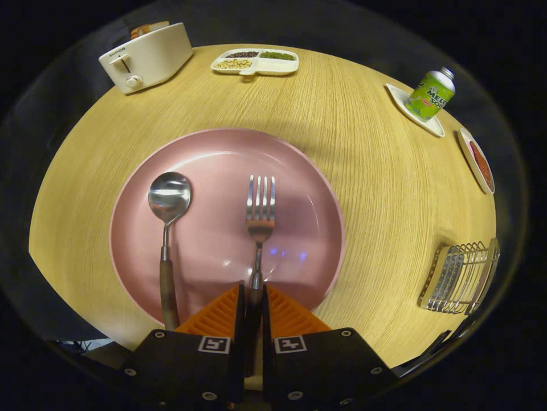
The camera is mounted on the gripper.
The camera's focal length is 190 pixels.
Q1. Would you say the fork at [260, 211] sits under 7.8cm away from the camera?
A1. No.

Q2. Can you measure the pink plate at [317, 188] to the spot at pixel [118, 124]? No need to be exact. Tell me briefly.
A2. About 35cm, straight-line.

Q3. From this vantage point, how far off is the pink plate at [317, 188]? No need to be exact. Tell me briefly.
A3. Looks like 17cm.

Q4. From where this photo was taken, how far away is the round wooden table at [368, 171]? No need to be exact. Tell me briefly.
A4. 21cm.

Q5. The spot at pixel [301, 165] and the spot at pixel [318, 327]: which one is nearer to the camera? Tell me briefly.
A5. The spot at pixel [318, 327] is closer.

